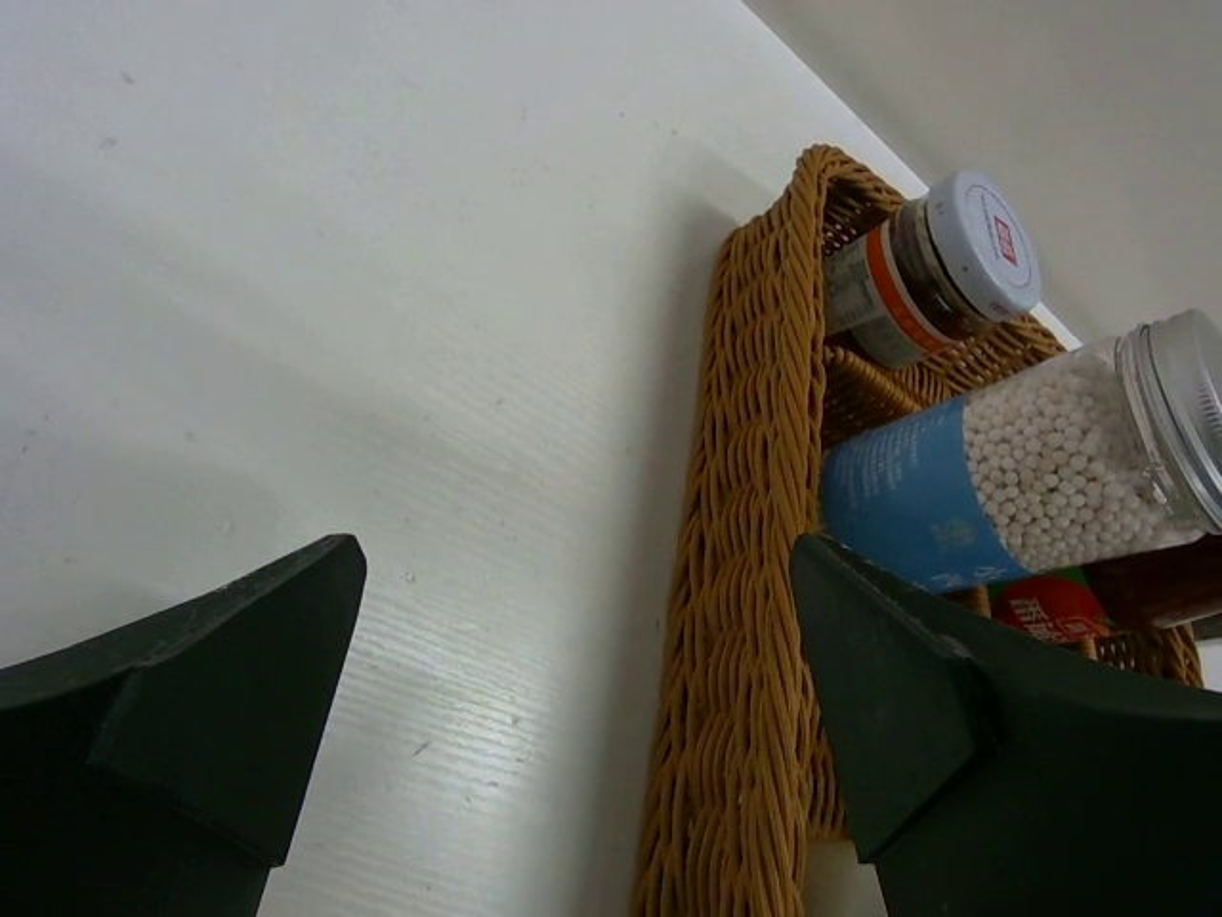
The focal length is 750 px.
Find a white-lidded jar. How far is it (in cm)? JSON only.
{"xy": [1079, 459], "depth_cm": 19.1}
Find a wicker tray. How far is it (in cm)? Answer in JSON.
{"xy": [739, 778], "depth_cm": 19.8}
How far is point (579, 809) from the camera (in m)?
0.21
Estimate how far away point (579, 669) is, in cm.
23.1
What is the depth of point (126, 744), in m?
0.08
